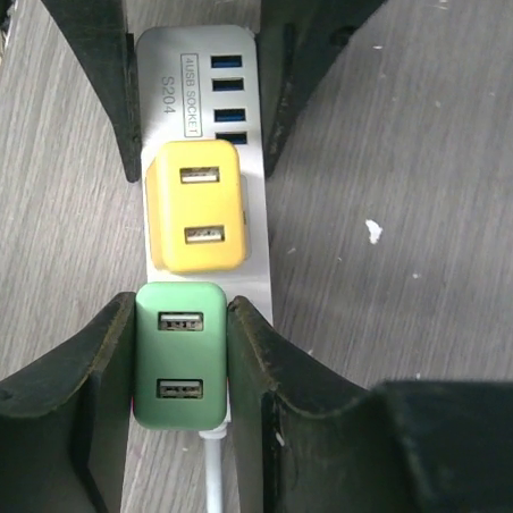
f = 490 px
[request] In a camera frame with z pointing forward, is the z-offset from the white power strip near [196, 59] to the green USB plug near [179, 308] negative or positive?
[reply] negative
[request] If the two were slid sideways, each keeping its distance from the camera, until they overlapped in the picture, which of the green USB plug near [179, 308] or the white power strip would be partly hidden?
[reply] the white power strip
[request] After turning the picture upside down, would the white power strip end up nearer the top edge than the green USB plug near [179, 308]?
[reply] no
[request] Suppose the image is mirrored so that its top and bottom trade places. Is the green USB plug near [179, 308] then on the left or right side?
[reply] left
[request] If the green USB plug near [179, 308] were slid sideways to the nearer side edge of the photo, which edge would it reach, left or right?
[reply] left
